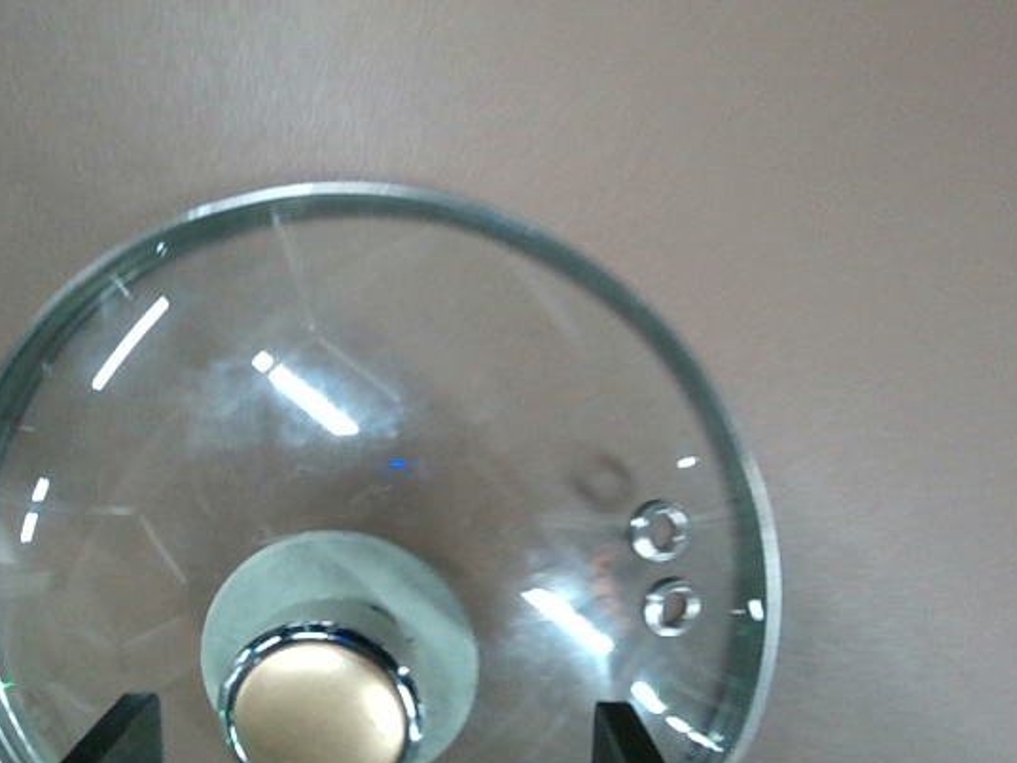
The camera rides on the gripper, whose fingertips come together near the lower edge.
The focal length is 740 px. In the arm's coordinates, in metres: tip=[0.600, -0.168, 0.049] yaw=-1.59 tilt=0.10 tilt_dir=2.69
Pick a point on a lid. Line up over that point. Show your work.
Lid: at (345, 472)
Spot straight below the gripper: (378, 739)
Offset right in the picture ≈ -0.014 m
Offset up in the picture ≈ 0.050 m
Picture right, in the arm's axes = (cos(yaw), sin(yaw)) = (cos(-1.59), sin(-1.59)) = (-0.019, -1.000)
Picture up, in the arm's axes = (-sin(yaw), cos(yaw)) = (1.000, -0.019)
Move = offset right · picture right + offset up · picture up = -0.014 · (-0.019, -1.000) + 0.050 · (1.000, -0.019) = (0.050, 0.013) m
Goal = tip + move = (0.600, -0.168) + (0.050, 0.013) = (0.650, -0.155) m
Length of the move = √(0.050² + 0.013²) = 0.052 m
Lined up before moving (within 0.02 m)? 0.052 ≥ 0.02, so no
